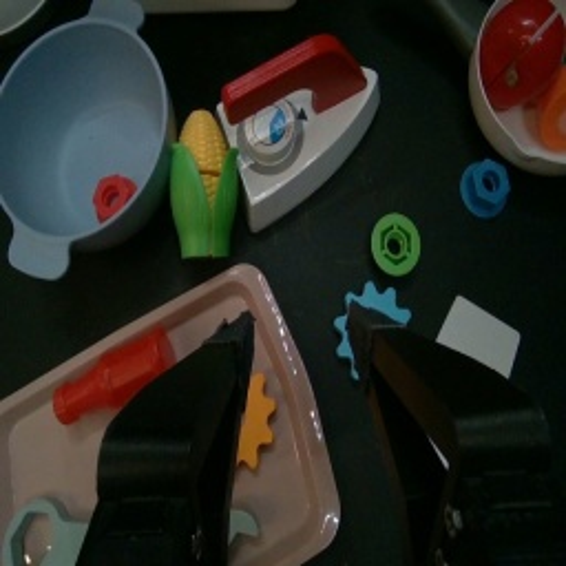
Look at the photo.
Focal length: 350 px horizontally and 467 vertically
Prompt: The spot at column 452, row 505 is how far from the camera? Roughly is fine.
Response: Approximately 77 mm.

Prompt: Locate a pink tray with one point.
Response: column 54, row 465

Prompt: Give the pixel coordinates of a toy iron.
Response: column 301, row 122

Prompt: Estimate the distance from the camera to the blue bowl. Roughly is fine.
Response: It's roughly 254 mm from the lens.

